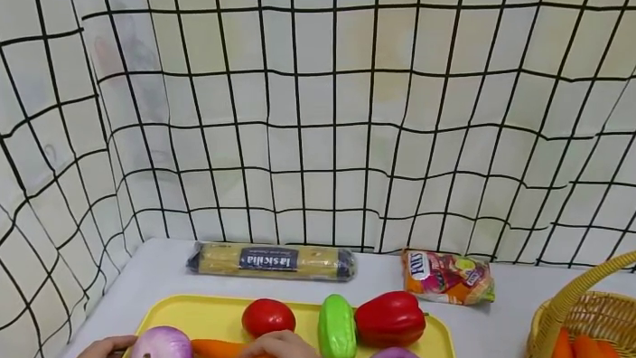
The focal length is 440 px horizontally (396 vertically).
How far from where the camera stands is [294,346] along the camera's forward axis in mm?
448

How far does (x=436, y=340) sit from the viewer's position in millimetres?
582

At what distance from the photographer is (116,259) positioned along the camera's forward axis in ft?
2.259

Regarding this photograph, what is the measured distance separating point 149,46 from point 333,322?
48.2cm

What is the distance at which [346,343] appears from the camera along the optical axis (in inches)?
20.95

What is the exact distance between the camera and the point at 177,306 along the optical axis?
1.987 ft

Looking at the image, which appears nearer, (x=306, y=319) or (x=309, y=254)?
(x=306, y=319)

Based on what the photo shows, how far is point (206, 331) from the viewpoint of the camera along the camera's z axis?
0.573 meters

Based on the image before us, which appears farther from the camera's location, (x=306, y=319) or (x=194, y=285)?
(x=194, y=285)

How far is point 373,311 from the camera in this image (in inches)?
22.77

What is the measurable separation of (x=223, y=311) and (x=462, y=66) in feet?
1.595

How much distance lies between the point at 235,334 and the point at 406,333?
23.0 cm

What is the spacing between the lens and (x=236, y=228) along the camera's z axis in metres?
0.785

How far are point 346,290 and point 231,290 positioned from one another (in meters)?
0.176

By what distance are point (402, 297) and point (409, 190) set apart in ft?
0.663

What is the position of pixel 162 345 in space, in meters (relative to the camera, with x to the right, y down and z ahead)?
(-0.182, 0.216, 0.489)

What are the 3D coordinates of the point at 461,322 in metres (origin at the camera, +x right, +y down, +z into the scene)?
(0.209, 0.232, 0.624)

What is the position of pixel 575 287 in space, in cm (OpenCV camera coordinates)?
(25.3, 11.9, 42.9)

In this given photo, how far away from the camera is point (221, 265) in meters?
0.688

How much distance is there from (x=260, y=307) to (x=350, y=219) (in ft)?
0.849
